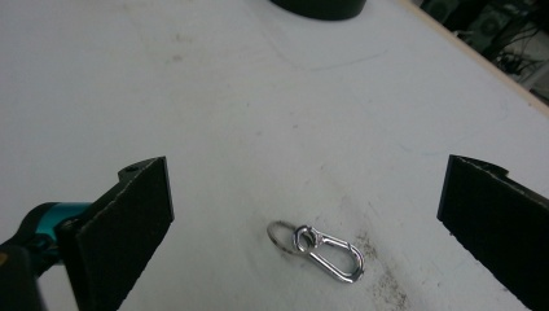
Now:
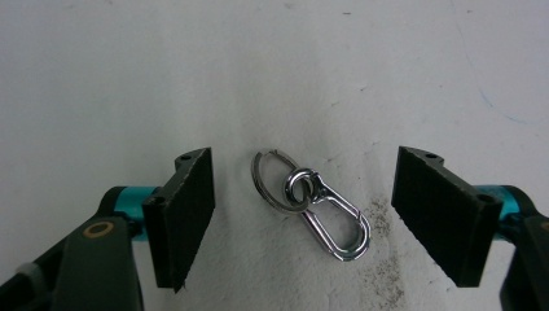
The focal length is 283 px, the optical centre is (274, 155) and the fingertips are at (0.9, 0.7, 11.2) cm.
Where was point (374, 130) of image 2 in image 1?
[339, 189]
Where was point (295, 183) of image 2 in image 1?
[299, 238]
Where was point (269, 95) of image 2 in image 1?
[264, 188]
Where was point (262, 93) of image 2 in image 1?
[259, 189]
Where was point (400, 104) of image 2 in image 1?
[350, 168]
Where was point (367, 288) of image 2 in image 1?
[378, 300]
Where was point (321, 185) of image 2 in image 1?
[317, 233]
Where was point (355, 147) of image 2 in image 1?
[331, 204]
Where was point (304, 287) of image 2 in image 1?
out of view
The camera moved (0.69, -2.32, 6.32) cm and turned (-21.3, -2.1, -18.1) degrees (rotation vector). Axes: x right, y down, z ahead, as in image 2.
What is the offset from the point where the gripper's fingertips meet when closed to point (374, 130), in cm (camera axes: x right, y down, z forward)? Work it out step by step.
Same point in image 1: (339, 189)
Lens distortion: small
Corrected for the turn = (339, 189) rotated by (21.3, 2.1, 18.1) degrees = (354, 105)
Disparity in y = 105 - 130 = -25 px
Pixels from centre = 105 - 155 = -50 px
Depth = (focal length * move down - pixels from centre * move ahead) / disparity = (283 * (-2.32) - (-50) * 6.32) / (-25) = (-656.56 - (-316)) / (-25) = -340.56 / (-25) = 13.6 cm
Right of the camera = (x - centre x) * depth / focal length = (374 - 274) * 13.6 / 283 = 4.8 cm
Down from the camera = (y - centre y) * depth / focal length = (130 - 155) * 13.6 / 283 = -1.2 cm
From the fingertips = (right, down, depth) - fingertips = (4.8, -1.2, 13.6) - (0.9, 0.7, 11.2) = (3.9, -1.9, 2.4) cm
Between the fingers? no
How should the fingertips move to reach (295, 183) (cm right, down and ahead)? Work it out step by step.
Same point in image 1: (299, 238)
Lens distortion: small
Corrected for the turn = (299, 238) rotated by (21.3, 2.1, 18.1) degrees = (298, 137)
Disparity in y = 137 - 183 = -46 px
Pixels from centre = 137 - 155 = -18 px
Depth = (focal length * move down - pixels from centre * move ahead) / disparity = (283 * (-2.32) - (-18) * 6.32) / (-46) = (-656.56 - (-113.76)) / (-46) = -542.8 / (-46) = 11.8 cm
Right of the camera = (x - centre x) * depth / focal length = (295 - 274) * 11.8 / 283 = 0.9 cm
Down from the camera = (y - centre y) * depth / focal length = (183 - 155) * 11.8 / 283 = 1.2 cm
From the fingertips = (right, down, depth) - fingertips = (0.9, 1.2, 11.8) - (0.9, 0.7, 11.2) = (0.0, 0.5, 0.6) cm
Between the fingers? yes
